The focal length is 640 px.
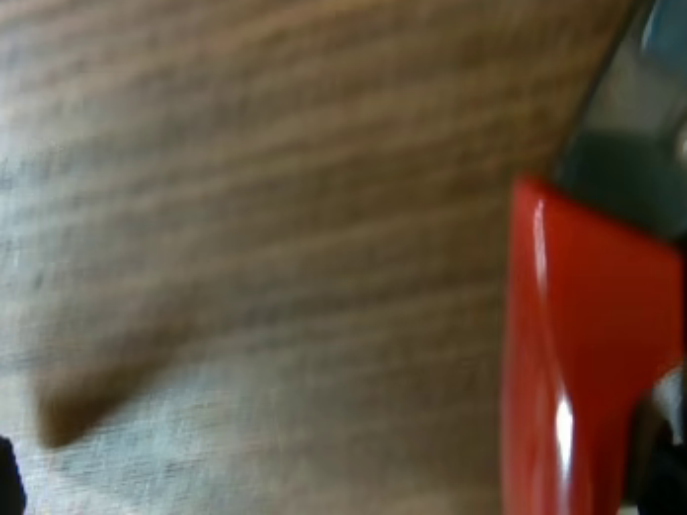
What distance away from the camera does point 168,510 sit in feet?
0.346

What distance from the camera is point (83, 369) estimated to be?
9.6 centimetres

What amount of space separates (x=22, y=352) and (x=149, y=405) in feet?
0.067

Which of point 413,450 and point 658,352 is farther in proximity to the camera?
point 413,450

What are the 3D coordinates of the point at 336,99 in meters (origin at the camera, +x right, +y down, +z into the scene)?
(-0.001, -0.020, 0.081)

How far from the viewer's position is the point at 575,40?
0.253 feet

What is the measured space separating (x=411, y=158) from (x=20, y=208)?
5.4 centimetres

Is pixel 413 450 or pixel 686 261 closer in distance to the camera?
pixel 686 261

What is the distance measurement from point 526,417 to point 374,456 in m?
0.029

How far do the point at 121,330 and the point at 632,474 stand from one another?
0.079 meters

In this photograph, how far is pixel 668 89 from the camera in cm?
6.8

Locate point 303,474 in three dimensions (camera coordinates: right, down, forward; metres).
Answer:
(-0.006, 0.034, 0.102)

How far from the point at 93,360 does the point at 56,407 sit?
0.44 inches

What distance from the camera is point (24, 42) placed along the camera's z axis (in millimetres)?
79

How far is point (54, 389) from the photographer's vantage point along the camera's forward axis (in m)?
0.098

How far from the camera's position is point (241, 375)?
0.096 meters

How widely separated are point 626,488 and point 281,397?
0.177 feet

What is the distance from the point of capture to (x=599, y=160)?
0.072m

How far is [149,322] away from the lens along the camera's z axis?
0.305 feet

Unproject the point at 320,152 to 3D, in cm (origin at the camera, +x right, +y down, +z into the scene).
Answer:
(-0.3, -1.4, 8.3)
